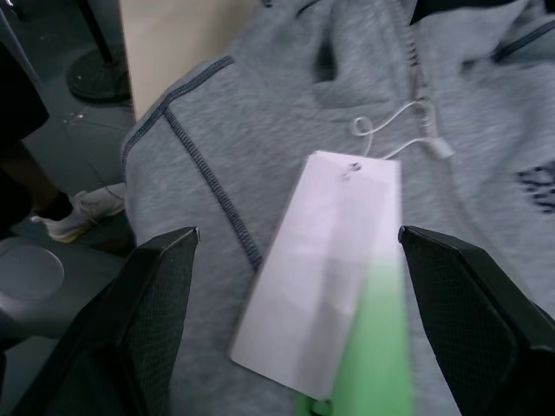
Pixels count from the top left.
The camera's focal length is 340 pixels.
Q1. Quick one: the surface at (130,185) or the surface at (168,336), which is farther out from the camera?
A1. The surface at (130,185)

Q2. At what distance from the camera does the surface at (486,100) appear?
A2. 183 mm

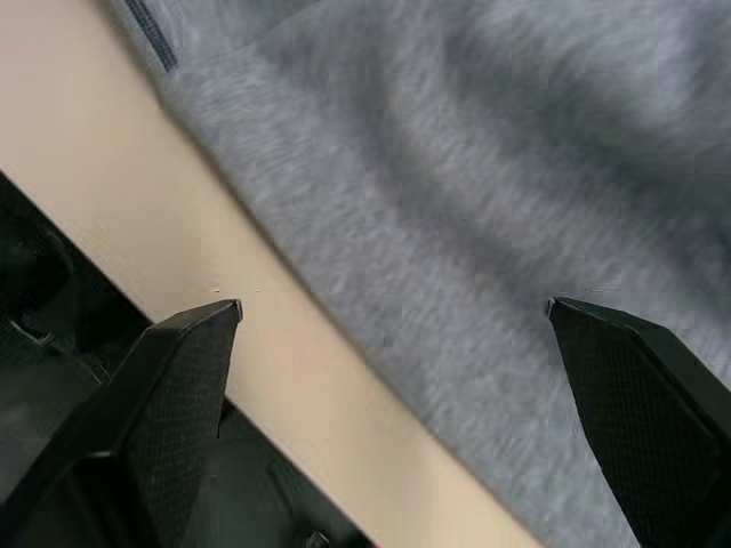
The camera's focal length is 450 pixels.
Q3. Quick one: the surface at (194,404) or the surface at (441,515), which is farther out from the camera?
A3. The surface at (441,515)

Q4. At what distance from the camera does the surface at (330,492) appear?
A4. 147 mm

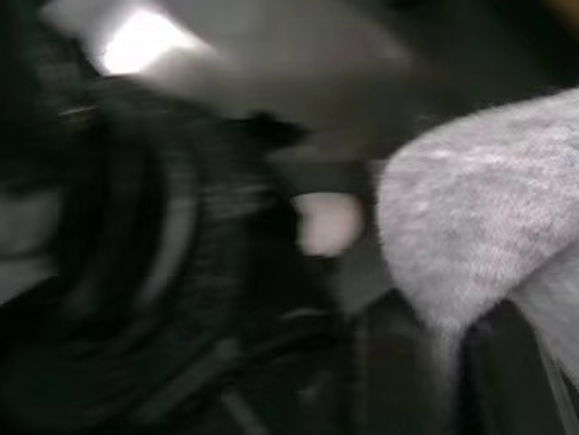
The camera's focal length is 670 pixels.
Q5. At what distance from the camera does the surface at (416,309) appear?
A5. 80 mm

